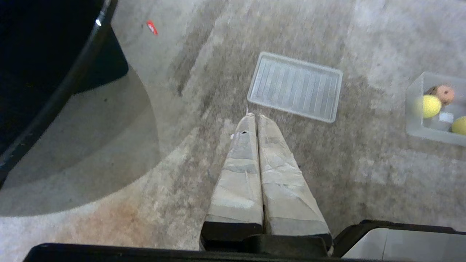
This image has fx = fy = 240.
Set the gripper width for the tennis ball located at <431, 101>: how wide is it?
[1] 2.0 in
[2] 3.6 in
1
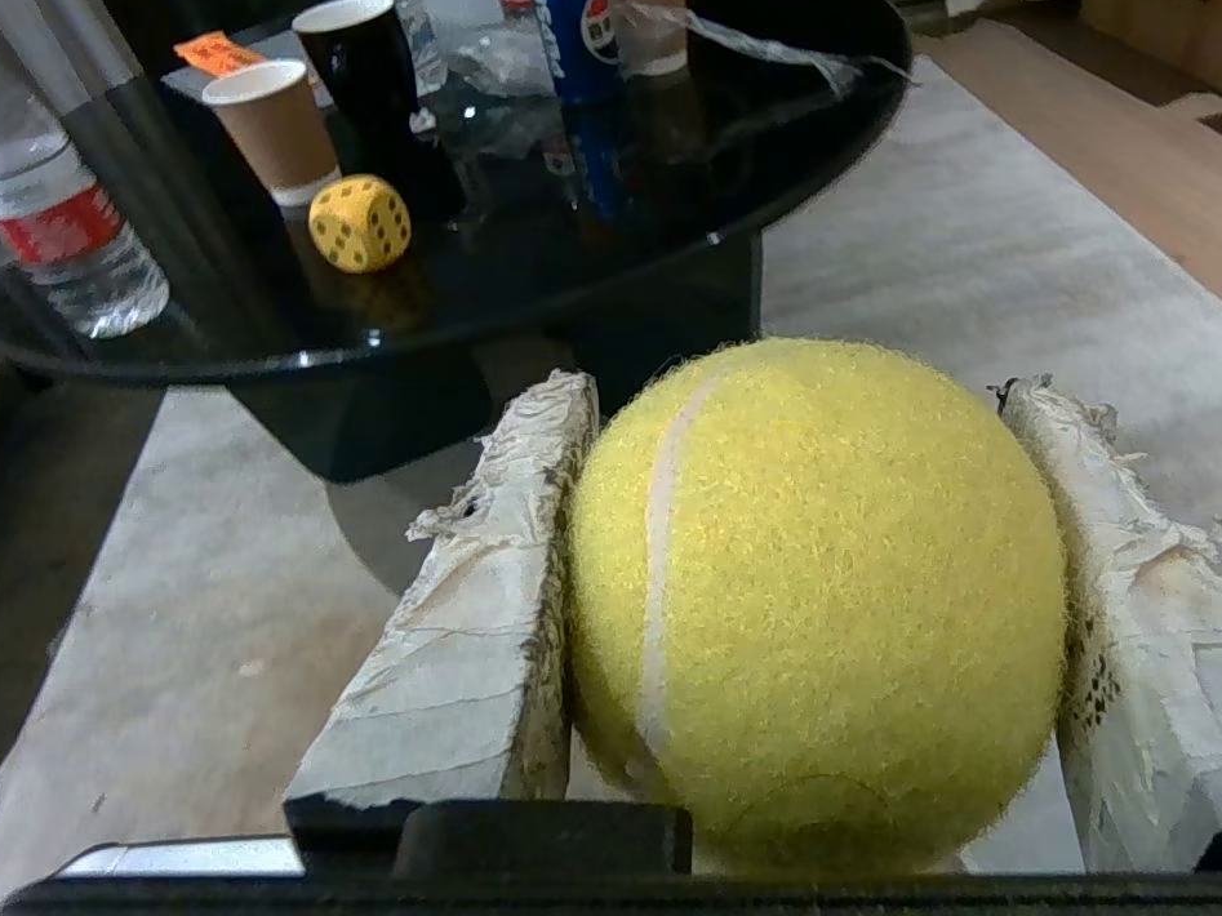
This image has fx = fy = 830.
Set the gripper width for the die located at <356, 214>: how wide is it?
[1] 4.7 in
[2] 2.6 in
2
